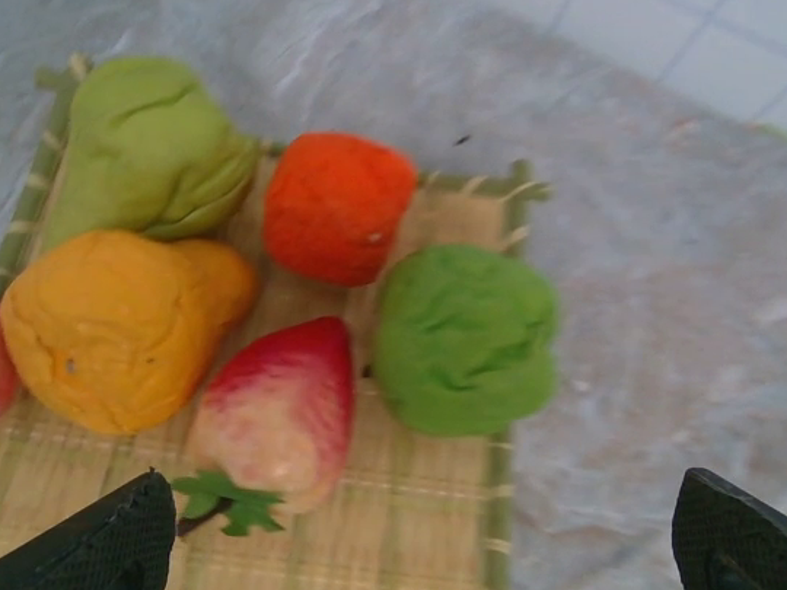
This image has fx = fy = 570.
Looking through the back of a transparency of this image, is the red-pink strawberry at [280, 408] on the left or right of the yellow-green pear?
Answer: Left
Imagine showing someone this image flipped left-to-right; which object would they see farther left, the red-pink strawberry at [280, 408] or the yellow-green pear?
Answer: The red-pink strawberry
Scrolling through this picture from its lower end, which of the red-pink strawberry at [280, 408] or the yellow-green pear do you come across first?
Answer: The red-pink strawberry
